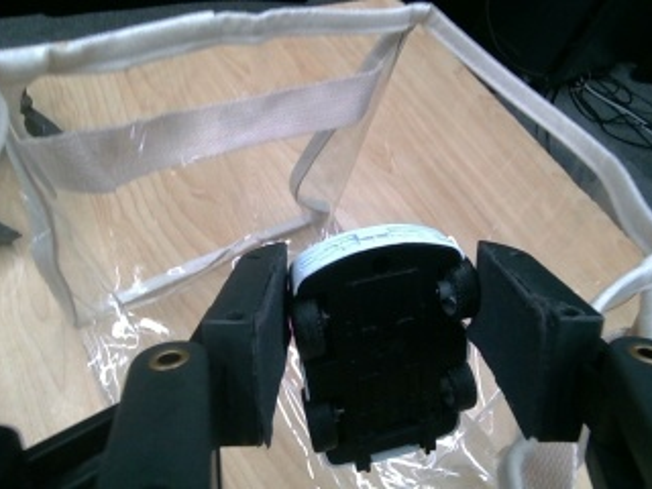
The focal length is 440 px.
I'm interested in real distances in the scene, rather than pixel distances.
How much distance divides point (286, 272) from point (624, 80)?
80.94 inches

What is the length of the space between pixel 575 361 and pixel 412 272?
34 mm

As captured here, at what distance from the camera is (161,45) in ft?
0.476

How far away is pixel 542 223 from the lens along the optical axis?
397 mm

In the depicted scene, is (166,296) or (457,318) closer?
(457,318)

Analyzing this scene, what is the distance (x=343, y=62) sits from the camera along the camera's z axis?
0.476 m

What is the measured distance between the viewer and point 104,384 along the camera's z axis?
27.5 cm

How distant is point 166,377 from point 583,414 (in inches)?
2.59

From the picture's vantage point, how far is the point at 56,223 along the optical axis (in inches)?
7.53

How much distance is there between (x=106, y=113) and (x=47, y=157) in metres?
0.273

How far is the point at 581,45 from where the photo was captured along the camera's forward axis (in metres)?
1.321

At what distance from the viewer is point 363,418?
97mm

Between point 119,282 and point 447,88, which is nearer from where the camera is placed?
point 119,282

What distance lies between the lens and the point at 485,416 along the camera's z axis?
0.294 metres

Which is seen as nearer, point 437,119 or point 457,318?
point 457,318

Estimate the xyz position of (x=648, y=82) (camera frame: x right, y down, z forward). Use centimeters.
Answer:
(127.7, -64.2, 168.2)

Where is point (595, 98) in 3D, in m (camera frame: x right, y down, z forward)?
(0.989, -0.534, 1.568)

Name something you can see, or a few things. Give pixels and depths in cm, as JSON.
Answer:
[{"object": "toy car", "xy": [384, 341], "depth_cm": 9.4}]
